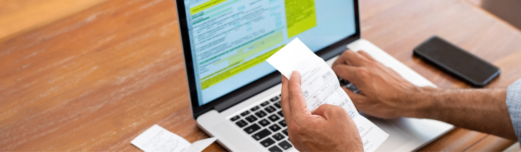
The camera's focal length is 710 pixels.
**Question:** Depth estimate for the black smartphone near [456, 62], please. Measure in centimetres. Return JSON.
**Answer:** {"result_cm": 117.2}

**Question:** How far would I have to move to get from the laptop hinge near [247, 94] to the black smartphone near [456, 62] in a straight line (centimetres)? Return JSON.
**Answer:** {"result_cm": 35.6}

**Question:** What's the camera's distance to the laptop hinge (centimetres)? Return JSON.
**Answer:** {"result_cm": 108.7}

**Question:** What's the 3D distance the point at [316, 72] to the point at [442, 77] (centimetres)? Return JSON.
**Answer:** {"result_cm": 33.5}

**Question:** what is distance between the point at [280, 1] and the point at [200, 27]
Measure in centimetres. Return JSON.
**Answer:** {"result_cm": 13.1}

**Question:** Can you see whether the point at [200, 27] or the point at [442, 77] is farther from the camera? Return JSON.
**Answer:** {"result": "point at [442, 77]"}

